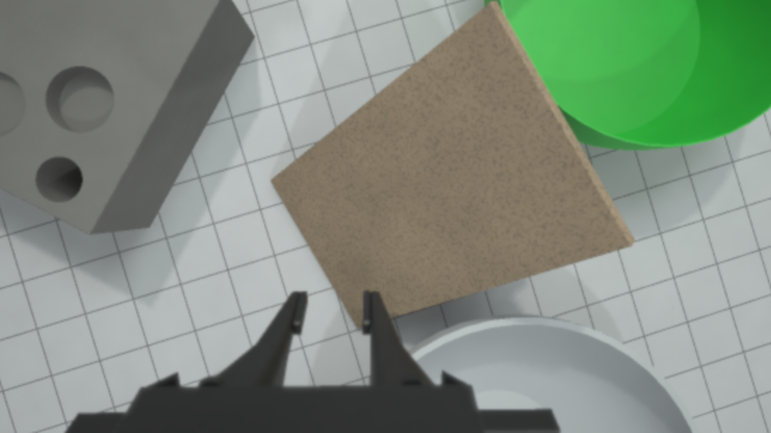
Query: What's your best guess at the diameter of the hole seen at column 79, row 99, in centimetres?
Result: approximately 3.5 centimeters
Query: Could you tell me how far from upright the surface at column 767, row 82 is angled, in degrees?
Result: approximately 3 degrees
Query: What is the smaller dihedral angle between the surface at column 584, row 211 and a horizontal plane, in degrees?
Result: approximately 46 degrees
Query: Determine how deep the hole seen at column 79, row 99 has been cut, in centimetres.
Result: approximately 1.2 centimeters
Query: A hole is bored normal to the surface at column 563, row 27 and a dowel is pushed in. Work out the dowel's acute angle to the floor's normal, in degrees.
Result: approximately 0 degrees
